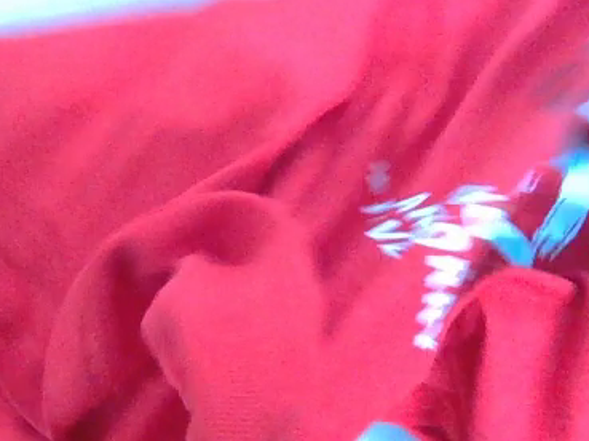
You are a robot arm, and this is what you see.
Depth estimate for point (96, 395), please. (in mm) 177 mm
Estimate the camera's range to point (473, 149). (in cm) 23.9 cm
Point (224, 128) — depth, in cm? 22.9 cm
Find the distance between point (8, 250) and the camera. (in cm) 19.9 cm
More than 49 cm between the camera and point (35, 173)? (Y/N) N
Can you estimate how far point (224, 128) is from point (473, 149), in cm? 9.2 cm
